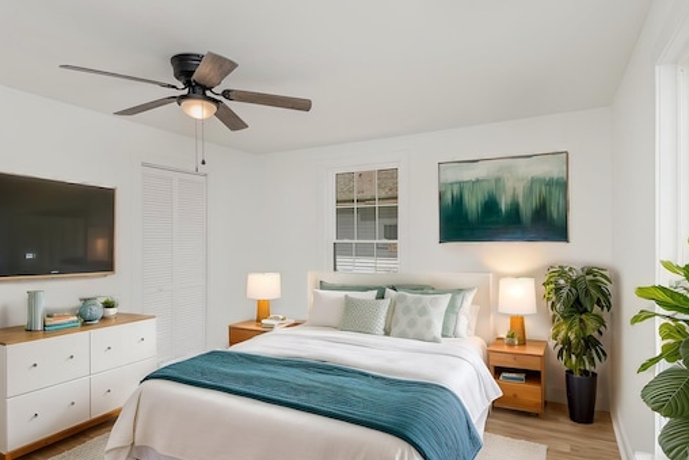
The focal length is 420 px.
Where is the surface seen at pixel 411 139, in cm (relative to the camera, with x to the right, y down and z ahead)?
(71, -95, 447)

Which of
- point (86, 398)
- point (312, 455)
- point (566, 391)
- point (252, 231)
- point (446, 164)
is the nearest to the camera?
point (312, 455)

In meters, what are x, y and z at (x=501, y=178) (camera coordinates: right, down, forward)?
(1.49, -0.49, 4.03)

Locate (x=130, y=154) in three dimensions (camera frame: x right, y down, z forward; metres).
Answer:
(-1.99, -0.70, 3.91)

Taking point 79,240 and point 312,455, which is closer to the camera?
point 312,455

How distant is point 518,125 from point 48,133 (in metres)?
4.04

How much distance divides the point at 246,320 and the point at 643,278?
3891 mm

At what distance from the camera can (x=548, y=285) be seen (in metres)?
3.52

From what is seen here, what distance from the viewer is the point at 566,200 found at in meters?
3.79

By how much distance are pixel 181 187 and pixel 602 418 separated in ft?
14.6

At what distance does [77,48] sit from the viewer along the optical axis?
249cm

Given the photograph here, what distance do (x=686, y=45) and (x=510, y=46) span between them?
3.07 ft

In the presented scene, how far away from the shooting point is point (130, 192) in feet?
12.8

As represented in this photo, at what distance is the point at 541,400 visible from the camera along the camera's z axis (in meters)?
3.36

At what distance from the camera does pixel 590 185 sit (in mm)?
3713

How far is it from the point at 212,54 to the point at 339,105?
1.62m

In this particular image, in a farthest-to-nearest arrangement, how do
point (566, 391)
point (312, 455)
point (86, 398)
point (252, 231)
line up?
point (252, 231)
point (566, 391)
point (86, 398)
point (312, 455)

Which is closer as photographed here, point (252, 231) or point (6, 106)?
point (6, 106)

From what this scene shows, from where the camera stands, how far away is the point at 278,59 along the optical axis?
2.65 metres

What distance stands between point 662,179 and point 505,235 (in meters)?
2.09

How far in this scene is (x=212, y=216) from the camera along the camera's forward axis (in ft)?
15.6

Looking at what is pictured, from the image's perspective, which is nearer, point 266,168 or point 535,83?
point 535,83

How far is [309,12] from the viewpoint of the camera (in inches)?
84.6
